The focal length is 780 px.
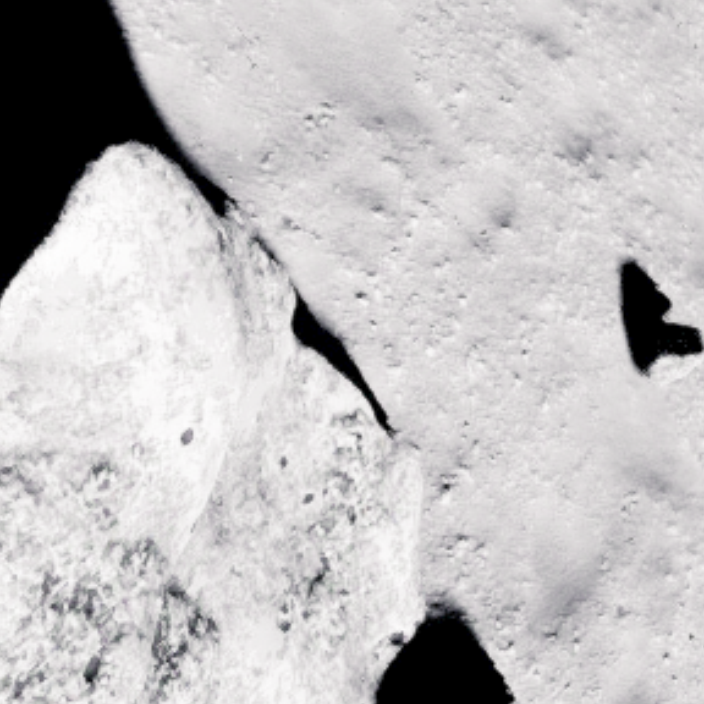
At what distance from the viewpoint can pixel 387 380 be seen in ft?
18.2

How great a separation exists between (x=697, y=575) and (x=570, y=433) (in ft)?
6.77

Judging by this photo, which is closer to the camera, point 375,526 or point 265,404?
point 265,404

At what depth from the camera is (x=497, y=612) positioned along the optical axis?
5510 mm

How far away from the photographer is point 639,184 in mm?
8001

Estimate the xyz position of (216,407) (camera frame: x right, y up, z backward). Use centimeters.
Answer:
(-43, -19, -252)

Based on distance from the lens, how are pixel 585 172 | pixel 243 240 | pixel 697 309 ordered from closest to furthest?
1. pixel 243 240
2. pixel 585 172
3. pixel 697 309

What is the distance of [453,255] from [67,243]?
4.55 meters

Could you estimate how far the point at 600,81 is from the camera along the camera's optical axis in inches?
318

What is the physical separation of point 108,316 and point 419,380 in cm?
378

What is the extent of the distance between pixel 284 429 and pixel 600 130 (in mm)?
5376

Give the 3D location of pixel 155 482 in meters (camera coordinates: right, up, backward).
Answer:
(-0.60, -0.41, -2.41)

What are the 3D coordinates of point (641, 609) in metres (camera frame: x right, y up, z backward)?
(2.51, -2.24, -6.44)

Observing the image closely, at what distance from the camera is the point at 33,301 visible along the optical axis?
78.0 inches

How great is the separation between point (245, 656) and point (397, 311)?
295 cm

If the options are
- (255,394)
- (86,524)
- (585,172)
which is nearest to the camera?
(86,524)

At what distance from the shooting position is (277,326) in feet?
11.7

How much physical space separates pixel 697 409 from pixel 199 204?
22.2 ft

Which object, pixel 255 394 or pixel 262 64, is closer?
pixel 255 394

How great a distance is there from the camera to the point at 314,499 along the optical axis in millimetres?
4202

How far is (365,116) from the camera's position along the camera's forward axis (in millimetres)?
6115

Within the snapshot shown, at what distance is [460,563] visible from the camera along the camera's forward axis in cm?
544

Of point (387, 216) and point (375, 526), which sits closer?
point (375, 526)
